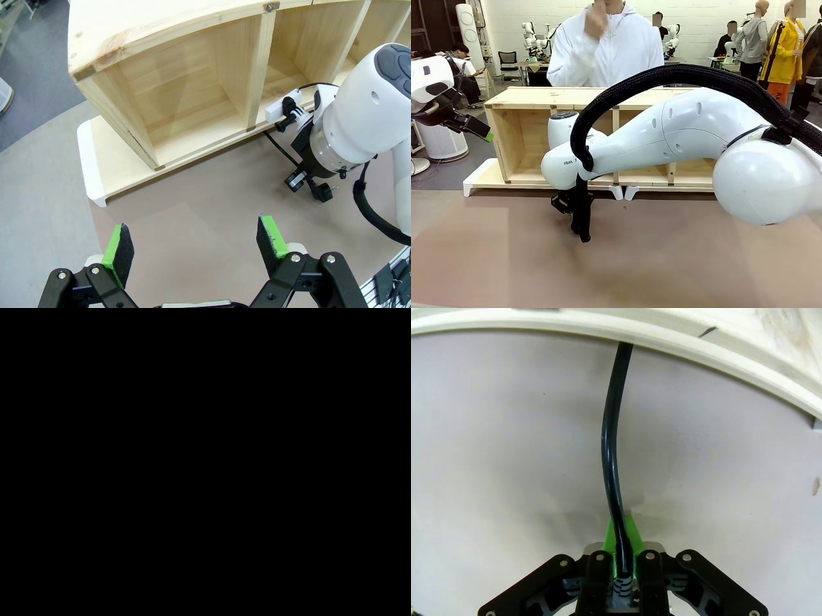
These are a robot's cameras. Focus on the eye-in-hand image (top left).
When the surface at 220,259 and the white power strip seen at 274,113 are compared by camera distance, the farther is the surface at 220,259.
The image puts the surface at 24,136 at a depth of 55.7 in.
The distance from the camera to the surface at 31,283 is 40.6 in.
The surface at 27,17 is at a depth of 83.9 in.
